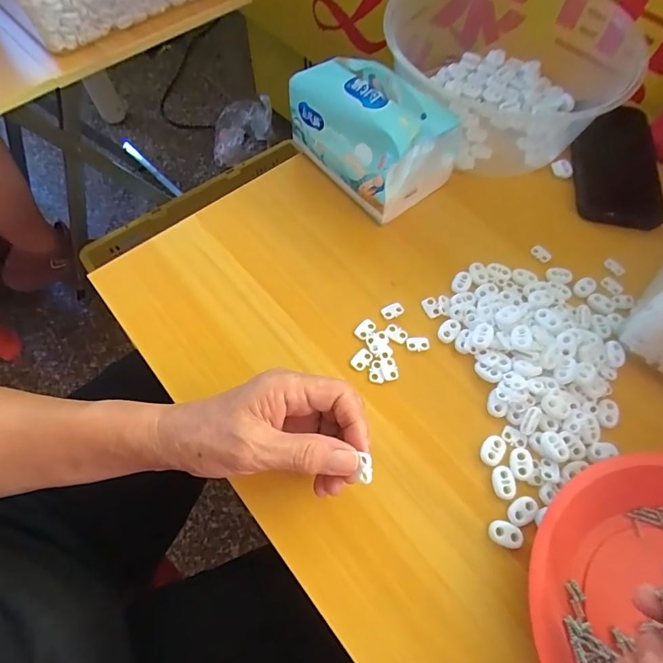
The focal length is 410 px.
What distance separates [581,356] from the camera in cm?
32.3

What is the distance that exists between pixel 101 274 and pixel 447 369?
31.2cm

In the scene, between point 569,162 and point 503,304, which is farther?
point 569,162

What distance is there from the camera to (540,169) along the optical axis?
0.422 meters

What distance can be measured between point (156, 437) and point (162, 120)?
1.260 metres

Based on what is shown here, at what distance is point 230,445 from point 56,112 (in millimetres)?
962

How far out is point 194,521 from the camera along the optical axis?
2.500 ft

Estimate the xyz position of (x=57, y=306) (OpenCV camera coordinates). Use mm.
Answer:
(-621, -58, 928)

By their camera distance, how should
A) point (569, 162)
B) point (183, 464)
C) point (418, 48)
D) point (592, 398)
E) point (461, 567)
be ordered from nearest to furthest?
point (183, 464) < point (461, 567) < point (592, 398) < point (569, 162) < point (418, 48)

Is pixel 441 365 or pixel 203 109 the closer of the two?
pixel 441 365

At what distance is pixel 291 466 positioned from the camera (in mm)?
235

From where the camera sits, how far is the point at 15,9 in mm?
538

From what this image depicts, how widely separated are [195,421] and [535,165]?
0.410 metres

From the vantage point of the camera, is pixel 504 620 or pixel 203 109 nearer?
pixel 504 620

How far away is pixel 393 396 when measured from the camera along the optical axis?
32.2 cm

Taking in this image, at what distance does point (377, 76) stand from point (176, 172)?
87.7cm

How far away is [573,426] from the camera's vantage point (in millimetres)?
303

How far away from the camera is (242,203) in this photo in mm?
404

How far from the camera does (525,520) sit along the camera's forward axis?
0.925 ft

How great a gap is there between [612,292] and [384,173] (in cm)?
22.7

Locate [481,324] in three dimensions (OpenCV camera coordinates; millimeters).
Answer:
(122, -6, 333)

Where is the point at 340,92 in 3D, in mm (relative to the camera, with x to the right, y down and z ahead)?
(8, -207, 355)

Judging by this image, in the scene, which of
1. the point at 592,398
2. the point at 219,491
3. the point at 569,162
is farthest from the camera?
the point at 219,491
